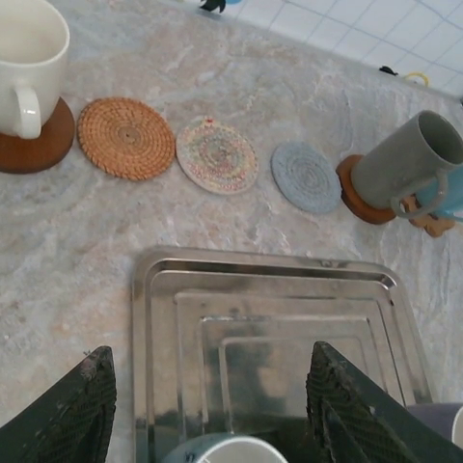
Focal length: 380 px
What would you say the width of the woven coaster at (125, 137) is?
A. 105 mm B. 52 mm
A

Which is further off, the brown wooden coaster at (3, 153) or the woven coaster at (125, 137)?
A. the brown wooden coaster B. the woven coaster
B

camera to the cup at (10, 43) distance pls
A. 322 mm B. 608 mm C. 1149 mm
A

